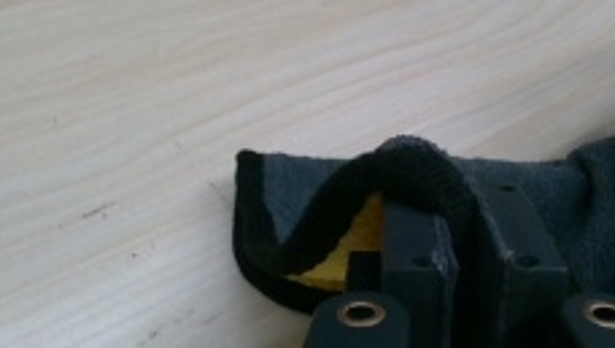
The depth at point column 17, row 114 is 26.9 centimeters.
The depth at point column 530, row 1 is 38.4 centimeters.
The depth at point column 462, row 128 is 29.3 centimeters.
The depth at point column 179, row 303 is 21.7 centimeters.
